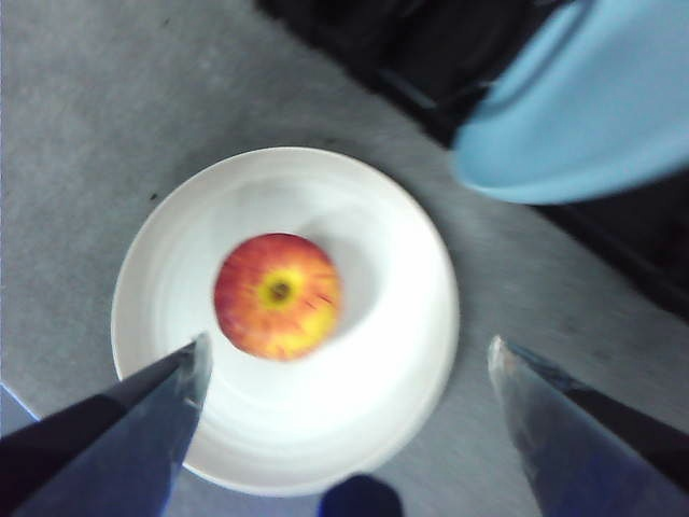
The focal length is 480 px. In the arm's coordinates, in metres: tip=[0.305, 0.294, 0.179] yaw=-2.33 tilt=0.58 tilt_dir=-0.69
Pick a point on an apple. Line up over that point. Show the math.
Apple: at (276, 295)
Where the gripper would land: (362, 354)
Offset right in the picture: about -0.042 m
Offset up in the picture: about 0.028 m
Picture right, in the arm's axes = (cos(yaw), sin(yaw)) = (cos(-2.33), sin(-2.33)) = (-0.688, -0.725)
Picture up, in the arm's axes = (-sin(yaw), cos(yaw)) = (0.725, -0.688)
Move = offset right * picture right + offset up * picture up = -0.042 * (-0.688, -0.725) + 0.028 * (0.725, -0.688) = (0.049, 0.011) m
Goal = tip + move = (0.305, 0.294) + (0.049, 0.011) = (0.354, 0.305) m
Distance to move = sqrt(0.049^2 + 0.011^2) = 0.050 m
Lined up to begin with (within 0.02 m)? 0.050 >= 0.02, so no
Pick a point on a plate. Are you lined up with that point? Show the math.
Plate: at (287, 428)
Where the gripper would land: (362, 354)
Offset right in the picture: about -0.043 m
Offset up in the picture: about -0.043 m
Picture right, in the arm's axes = (cos(yaw), sin(yaw)) = (cos(-2.33), sin(-2.33)) = (-0.688, -0.725)
Picture up, in the arm's axes = (-sin(yaw), cos(yaw)) = (0.725, -0.688)
Move = offset right * picture right + offset up * picture up = -0.043 * (-0.688, -0.725) + (-0.043) * (0.725, -0.688) = (-0.002, 0.061) m
Goal = tip + move = (0.305, 0.294) + (-0.002, 0.061) = (0.303, 0.355) m
Distance to move = sqrt((-0.002)^2 + 0.061^2) = 0.061 m
Lined up (within 0.02 m)? 0.061 >= 0.02, so no
